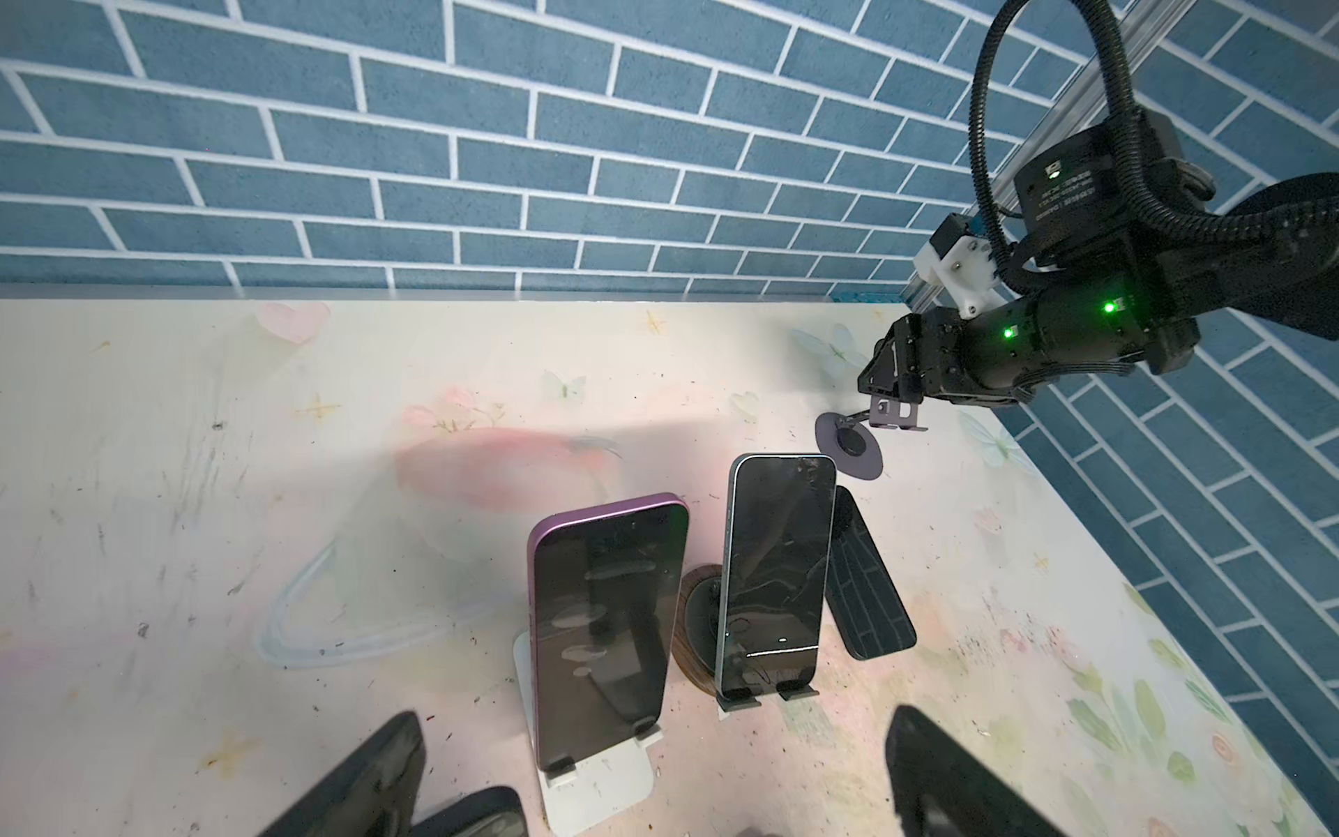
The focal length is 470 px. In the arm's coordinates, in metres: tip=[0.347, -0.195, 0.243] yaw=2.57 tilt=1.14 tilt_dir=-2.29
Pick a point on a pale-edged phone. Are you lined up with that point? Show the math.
Pale-edged phone: at (778, 498)
Going straight down, the gripper lands at: (541, 784)
Offset right in the image ≈ 0.109 m
Offset up in the image ≈ 0.127 m
Image right, in the arm's axes = (cos(yaw), sin(yaw)) = (cos(2.57), sin(2.57)) = (-0.841, 0.541)
Image up, in the arm's axes = (-sin(yaw), cos(yaw)) = (-0.541, -0.841)
Move = offset right · image right + offset up · image up = 0.109 · (-0.841, 0.541) + 0.127 · (-0.541, -0.841) = (-0.160, -0.048) m
New position = tip + move = (0.347, -0.195) + (-0.160, -0.048) = (0.187, -0.243) m
Length of the move = √((-0.160)² + (-0.048)²) = 0.167 m
Lined up (within 0.02 m)? 0.167 ≥ 0.02, so no
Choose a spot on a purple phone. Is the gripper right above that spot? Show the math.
Purple phone: at (607, 553)
Going straight down, the gripper lands at: (541, 784)
Offset right in the image ≈ 0.003 m
Offset up in the image ≈ 0.066 m
Image right, in the arm's axes = (cos(yaw), sin(yaw)) = (cos(2.57), sin(2.57)) = (-0.841, 0.541)
Image up, in the arm's axes = (-sin(yaw), cos(yaw)) = (-0.541, -0.841)
Move = offset right · image right + offset up · image up = 0.003 · (-0.841, 0.541) + 0.066 · (-0.541, -0.841) = (-0.038, -0.054) m
New position = tip + move = (0.347, -0.195) + (-0.038, -0.054) = (0.309, -0.249) m
Length of the move = √((-0.038)² + (-0.054)²) = 0.066 m
Lined up (within 0.02 m)? 0.066 ≥ 0.02, so no
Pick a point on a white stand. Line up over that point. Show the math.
White stand: at (611, 780)
Going straight down, the gripper lands at: (541, 784)
Offset right in the image ≈ 0.046 m
Offset up in the image ≈ 0.005 m
Image right, in the arm's axes = (cos(yaw), sin(yaw)) = (cos(2.57), sin(2.57)) = (-0.841, 0.541)
Image up, in the arm's axes = (-sin(yaw), cos(yaw)) = (-0.541, -0.841)
Move = offset right · image right + offset up · image up = 0.046 · (-0.841, 0.541) + 0.005 · (-0.541, -0.841) = (-0.041, 0.021) m
New position = tip + move = (0.347, -0.195) + (-0.041, 0.021) = (0.306, -0.174) m
Length of the move = √((-0.041)² + 0.021²) = 0.046 m
Lined up before the move (within 0.02 m)? 0.046 ≥ 0.02, so no
